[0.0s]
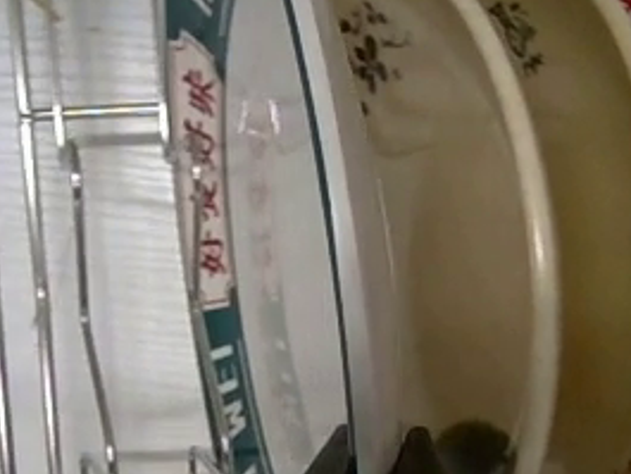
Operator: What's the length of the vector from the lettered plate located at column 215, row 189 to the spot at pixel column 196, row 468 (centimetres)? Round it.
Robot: 12cm.
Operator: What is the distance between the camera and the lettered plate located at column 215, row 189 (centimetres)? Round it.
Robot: 22cm.
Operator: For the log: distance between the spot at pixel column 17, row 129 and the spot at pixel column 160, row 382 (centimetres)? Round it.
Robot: 9cm.
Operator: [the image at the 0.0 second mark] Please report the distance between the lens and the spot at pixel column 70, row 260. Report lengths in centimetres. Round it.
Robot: 30cm.
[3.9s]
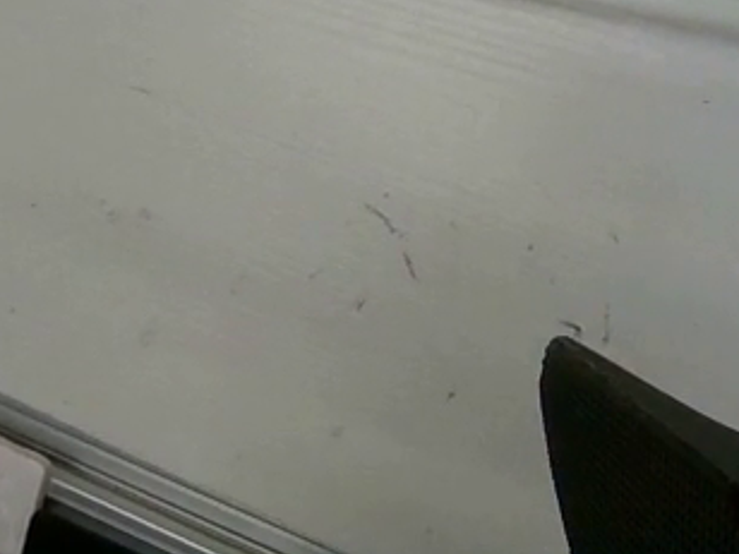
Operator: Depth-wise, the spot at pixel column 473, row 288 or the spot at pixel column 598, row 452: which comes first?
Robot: The spot at pixel column 598, row 452.
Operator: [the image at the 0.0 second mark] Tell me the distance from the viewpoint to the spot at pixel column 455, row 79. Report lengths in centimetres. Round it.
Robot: 18cm.
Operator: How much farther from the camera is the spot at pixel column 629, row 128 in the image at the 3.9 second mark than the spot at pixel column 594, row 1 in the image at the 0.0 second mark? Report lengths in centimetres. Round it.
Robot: 18cm.
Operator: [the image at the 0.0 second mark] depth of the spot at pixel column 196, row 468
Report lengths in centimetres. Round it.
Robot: 30cm.
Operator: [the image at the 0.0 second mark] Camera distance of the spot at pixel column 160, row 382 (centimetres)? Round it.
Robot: 30cm.
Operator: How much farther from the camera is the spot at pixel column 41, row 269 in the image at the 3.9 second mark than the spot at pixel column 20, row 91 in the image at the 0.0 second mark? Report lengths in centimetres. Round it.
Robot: 11cm.
